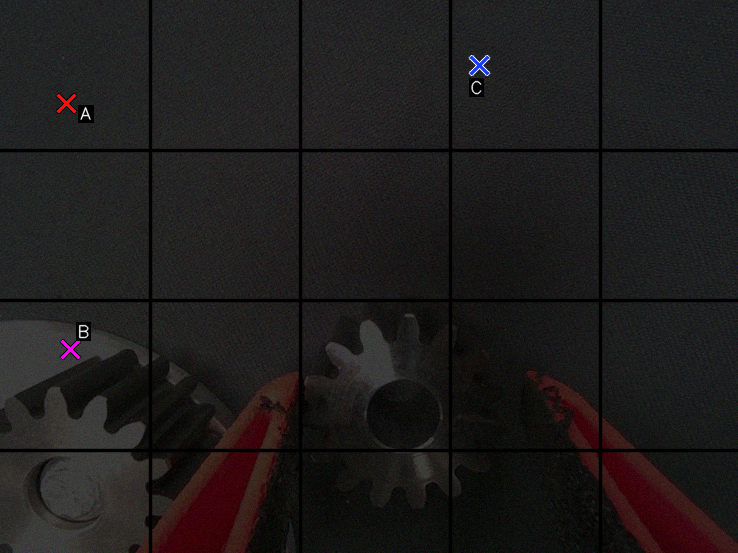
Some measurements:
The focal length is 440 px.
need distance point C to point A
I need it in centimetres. 10.0 centimetres.
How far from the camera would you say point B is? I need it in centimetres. 10.7 centimetres.
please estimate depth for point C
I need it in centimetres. 10.4 centimetres.
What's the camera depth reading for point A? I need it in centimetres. 10.7 centimetres.
